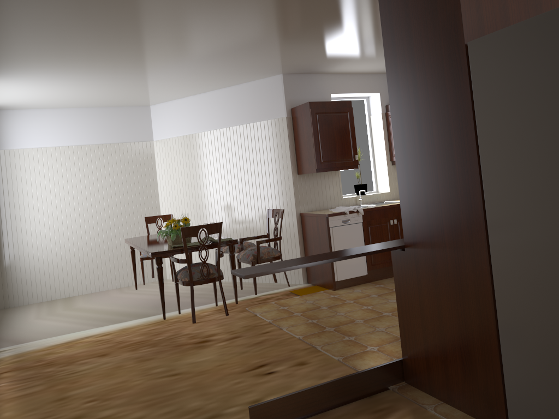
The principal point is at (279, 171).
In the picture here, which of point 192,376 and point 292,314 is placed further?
point 292,314

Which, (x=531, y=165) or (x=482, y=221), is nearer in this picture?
(x=531, y=165)

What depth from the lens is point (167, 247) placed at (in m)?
4.05

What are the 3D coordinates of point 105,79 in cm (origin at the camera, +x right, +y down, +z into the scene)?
(-181, -95, 503)

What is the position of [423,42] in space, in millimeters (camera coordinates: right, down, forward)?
(713, -635, 2392)

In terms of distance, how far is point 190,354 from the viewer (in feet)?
11.9

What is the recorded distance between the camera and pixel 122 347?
3949 millimetres

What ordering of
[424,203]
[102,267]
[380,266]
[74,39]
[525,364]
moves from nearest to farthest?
1. [525,364]
2. [424,203]
3. [74,39]
4. [380,266]
5. [102,267]

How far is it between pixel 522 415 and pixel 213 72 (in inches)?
163

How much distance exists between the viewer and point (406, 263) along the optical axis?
8.69ft

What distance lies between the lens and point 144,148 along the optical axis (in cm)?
673

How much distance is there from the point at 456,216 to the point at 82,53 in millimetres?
3266

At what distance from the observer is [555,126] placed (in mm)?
1809

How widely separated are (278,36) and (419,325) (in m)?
2.62

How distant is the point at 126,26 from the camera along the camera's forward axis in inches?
138

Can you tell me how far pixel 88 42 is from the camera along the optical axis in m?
3.76

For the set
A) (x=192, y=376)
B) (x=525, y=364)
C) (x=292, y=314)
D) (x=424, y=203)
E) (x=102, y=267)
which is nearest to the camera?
(x=525, y=364)

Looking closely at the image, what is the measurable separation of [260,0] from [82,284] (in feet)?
15.4

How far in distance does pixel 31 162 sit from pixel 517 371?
5901 millimetres

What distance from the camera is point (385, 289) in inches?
194

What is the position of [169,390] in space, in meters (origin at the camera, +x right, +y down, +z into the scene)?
(-0.68, 1.37, 2.99)

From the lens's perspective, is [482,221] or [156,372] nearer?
[482,221]

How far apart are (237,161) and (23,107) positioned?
276 cm
